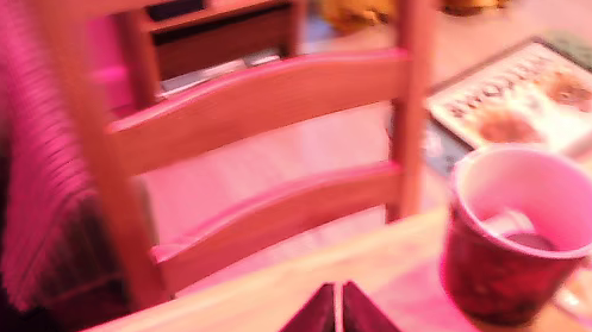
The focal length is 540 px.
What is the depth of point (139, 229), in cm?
46.1
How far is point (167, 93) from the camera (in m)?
1.297
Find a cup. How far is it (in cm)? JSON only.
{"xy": [530, 217], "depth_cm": 33.3}
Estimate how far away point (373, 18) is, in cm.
191.5
